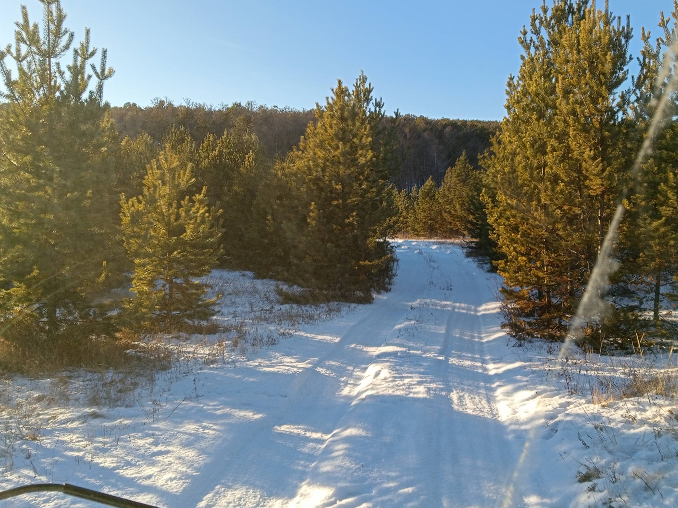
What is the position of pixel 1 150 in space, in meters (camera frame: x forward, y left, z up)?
(9.44, 6.54, 2.02)

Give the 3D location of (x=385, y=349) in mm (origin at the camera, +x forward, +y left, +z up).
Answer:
(10377, -1117, -2230)

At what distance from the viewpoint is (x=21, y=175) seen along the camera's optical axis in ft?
30.1

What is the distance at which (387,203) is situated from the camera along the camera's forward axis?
19751 millimetres

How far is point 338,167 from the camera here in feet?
60.4

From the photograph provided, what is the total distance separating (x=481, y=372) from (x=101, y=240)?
321 inches

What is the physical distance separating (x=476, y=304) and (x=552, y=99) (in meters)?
8.65

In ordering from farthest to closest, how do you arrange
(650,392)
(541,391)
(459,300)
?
1. (459,300)
2. (541,391)
3. (650,392)

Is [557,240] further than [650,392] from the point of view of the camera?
Yes

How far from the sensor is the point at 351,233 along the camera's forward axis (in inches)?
742

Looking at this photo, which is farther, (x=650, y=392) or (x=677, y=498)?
(x=650, y=392)

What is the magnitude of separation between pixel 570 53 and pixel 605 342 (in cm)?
703

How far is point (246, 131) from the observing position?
38.9 meters

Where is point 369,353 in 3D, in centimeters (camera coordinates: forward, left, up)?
(1021, -73, -229)

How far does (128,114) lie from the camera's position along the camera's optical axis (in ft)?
244

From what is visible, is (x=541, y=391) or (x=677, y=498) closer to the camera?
(x=677, y=498)

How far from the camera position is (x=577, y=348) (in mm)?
10527

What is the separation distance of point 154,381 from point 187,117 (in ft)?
223

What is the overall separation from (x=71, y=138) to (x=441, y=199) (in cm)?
4503

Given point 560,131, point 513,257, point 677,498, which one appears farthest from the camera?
point 513,257

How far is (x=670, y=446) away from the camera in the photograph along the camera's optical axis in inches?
166

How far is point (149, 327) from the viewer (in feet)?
41.4

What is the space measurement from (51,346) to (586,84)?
494 inches
